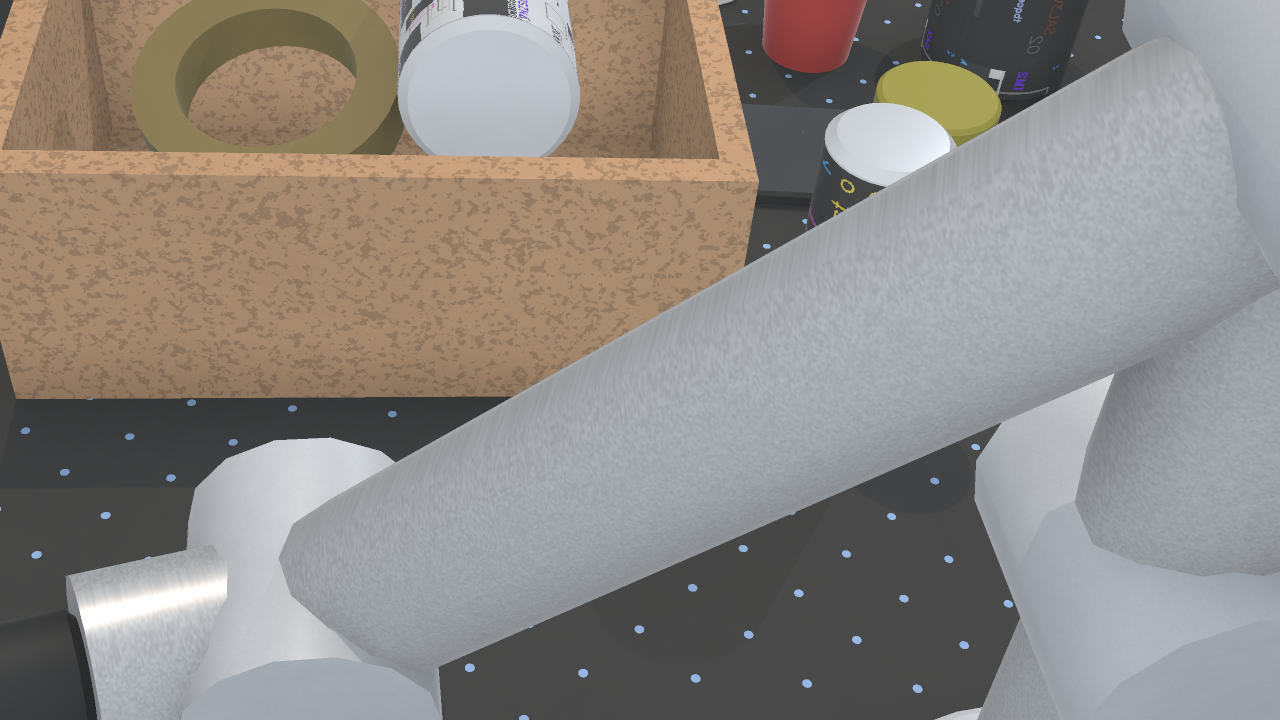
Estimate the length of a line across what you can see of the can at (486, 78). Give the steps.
True size ≈ 7.2 cm
Opposite edges: (398, 78), (578, 78)
Apparent size = 578 − 398 = 180 px
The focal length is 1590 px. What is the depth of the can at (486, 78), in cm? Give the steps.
Depth = focal length × true size / apparent size = 1590 × 7.2 / 180 = 63.6 cm
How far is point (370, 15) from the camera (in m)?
0.689
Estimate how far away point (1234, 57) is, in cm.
30.0
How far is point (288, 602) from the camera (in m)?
0.472
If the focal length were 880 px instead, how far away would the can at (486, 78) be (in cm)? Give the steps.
Depth = focal length × true size / apparent size = 880 × 7.2 / 180 = 35.2 cm
